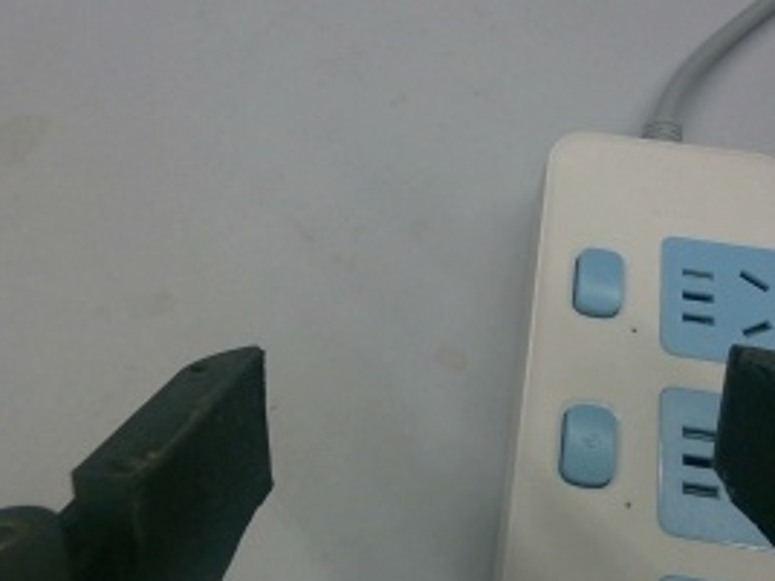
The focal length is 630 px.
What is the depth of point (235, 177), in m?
0.208
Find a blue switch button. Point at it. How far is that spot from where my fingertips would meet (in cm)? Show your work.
Where the fingertips would meet: at (488, 382), depth ≈ 11.2 cm
Blue switch button: at (600, 264), depth ≈ 15.9 cm
Ahead = object depth − fingertip depth = 15.9 − 11.2 = 4.7 cm
Right of the fingertips ≈ 3.2 cm
Down from the fingertips ≈ -2.7 cm
Straight-line distance = √(ahead² + right² + down²) = √(4.7² + 3.2² + (-2.7)²) = 6.3 cm
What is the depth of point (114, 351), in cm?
18.2
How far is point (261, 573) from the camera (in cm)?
15.8
